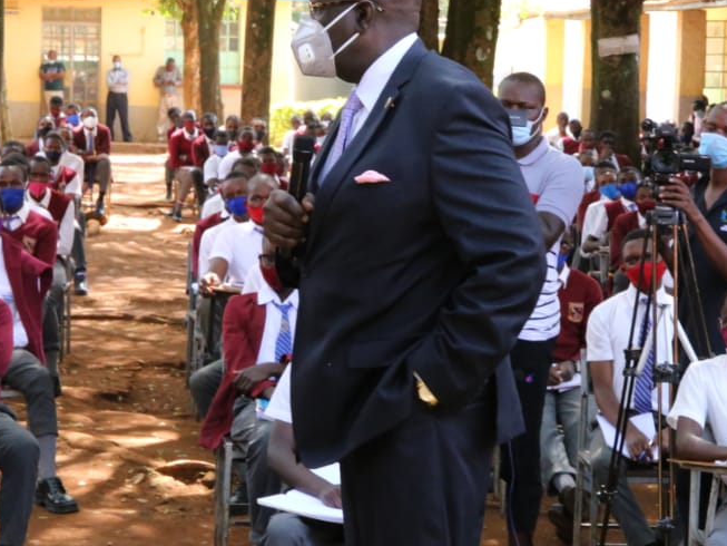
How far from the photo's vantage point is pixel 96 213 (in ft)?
68.9

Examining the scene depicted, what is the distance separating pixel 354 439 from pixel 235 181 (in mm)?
8016

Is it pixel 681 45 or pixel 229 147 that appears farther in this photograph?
pixel 681 45

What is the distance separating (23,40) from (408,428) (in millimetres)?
35041

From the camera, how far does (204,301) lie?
1014 cm

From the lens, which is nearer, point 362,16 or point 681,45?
point 362,16

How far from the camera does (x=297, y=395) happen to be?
341 centimetres

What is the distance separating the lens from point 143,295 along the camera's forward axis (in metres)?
15.9

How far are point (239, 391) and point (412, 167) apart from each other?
4253 mm

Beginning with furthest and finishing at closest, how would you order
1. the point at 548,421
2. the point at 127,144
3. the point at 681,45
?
the point at 127,144 > the point at 681,45 > the point at 548,421

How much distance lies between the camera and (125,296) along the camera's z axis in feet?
51.8

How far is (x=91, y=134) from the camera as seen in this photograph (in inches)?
880

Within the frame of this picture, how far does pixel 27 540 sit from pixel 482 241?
5.06 metres

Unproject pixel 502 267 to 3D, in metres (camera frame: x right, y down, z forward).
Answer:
(0.28, -0.01, 3.22)

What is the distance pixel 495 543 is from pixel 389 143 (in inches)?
190

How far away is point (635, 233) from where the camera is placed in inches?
320

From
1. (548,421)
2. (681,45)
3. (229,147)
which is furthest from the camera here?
(681,45)

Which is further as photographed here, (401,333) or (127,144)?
(127,144)

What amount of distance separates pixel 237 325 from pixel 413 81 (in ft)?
14.5

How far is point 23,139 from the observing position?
36566mm

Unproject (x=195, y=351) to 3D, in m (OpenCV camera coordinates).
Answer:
(-1.14, 0.53, 11.03)

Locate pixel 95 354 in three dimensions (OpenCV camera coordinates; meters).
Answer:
(-2.12, 0.65, 12.82)

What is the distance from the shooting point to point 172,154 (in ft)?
75.5
